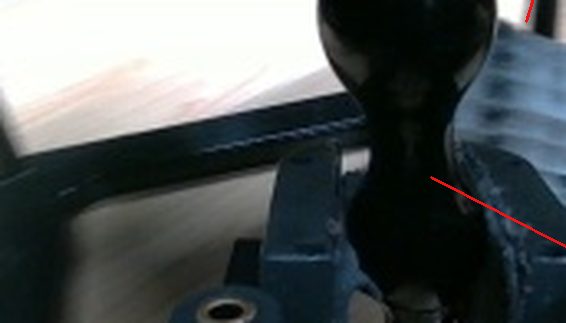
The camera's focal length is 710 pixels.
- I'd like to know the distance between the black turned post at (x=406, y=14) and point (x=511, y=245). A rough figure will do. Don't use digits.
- three centimetres
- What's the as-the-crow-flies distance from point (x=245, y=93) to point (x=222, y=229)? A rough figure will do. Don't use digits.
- ten centimetres
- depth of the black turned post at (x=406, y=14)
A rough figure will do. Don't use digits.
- seven centimetres
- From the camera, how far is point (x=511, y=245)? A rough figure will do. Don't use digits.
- eight centimetres
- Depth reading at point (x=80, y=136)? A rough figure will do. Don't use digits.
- thirty-six centimetres
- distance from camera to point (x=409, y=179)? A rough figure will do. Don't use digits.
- eight centimetres
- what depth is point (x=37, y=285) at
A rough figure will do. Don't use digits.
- twenty-seven centimetres
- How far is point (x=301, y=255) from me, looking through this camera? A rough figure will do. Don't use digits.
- eight centimetres
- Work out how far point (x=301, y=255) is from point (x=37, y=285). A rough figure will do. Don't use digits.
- twenty-two centimetres
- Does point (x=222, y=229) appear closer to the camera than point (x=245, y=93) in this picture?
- yes
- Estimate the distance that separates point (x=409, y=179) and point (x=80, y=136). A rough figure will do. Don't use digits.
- thirty centimetres
